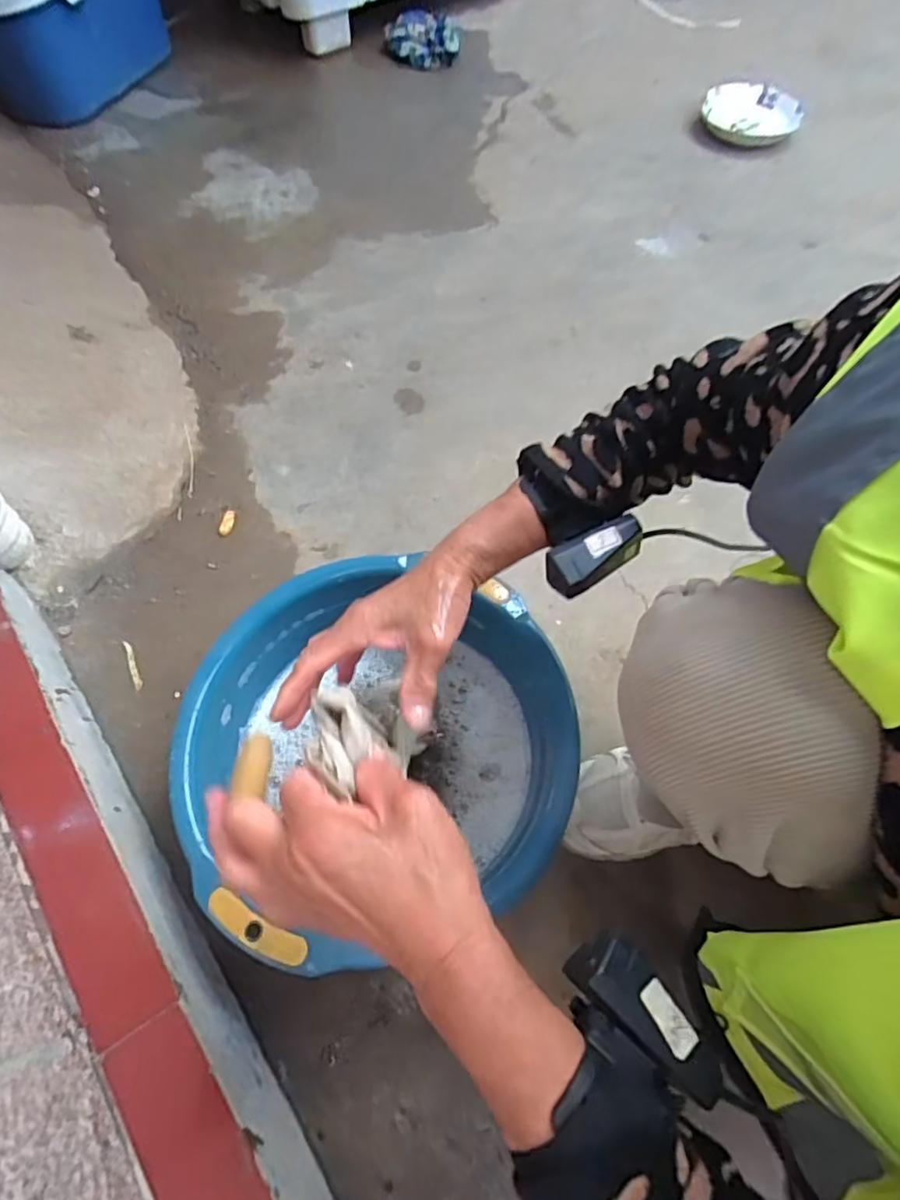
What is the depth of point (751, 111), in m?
1.14
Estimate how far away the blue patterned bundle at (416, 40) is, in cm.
128.7
